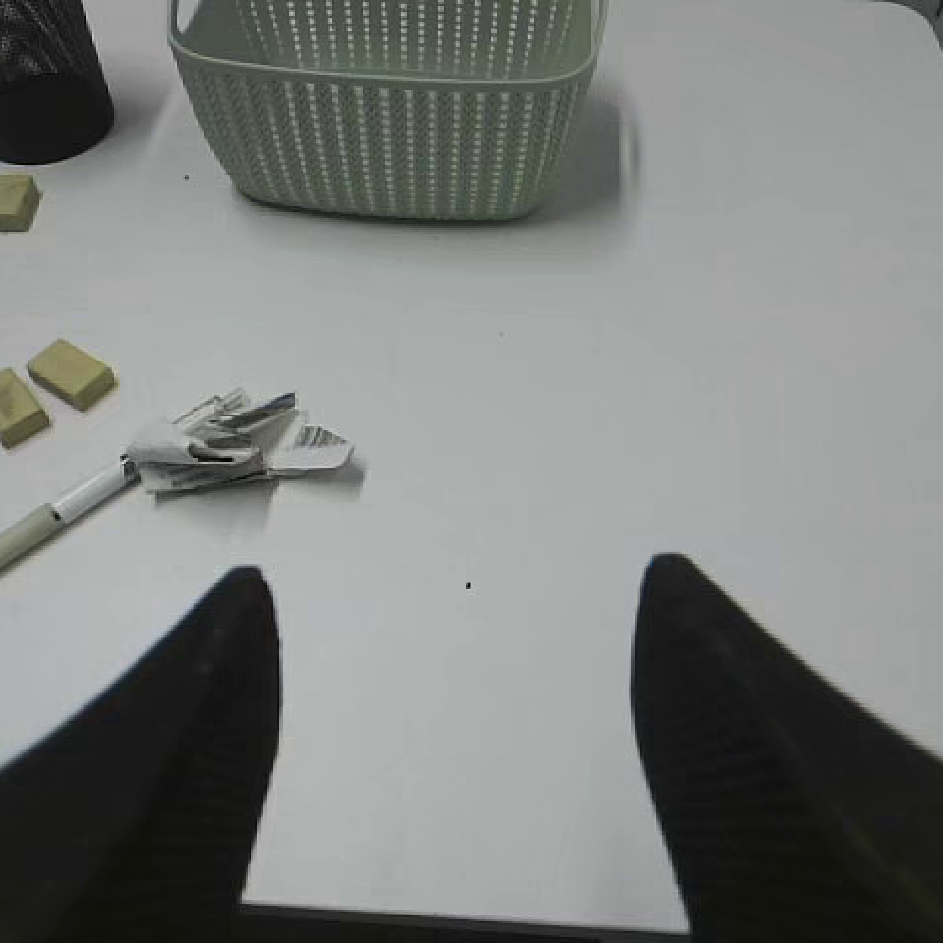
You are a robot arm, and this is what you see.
Input: Give the pixel coordinates of any basket.
Output: (x=388, y=99)
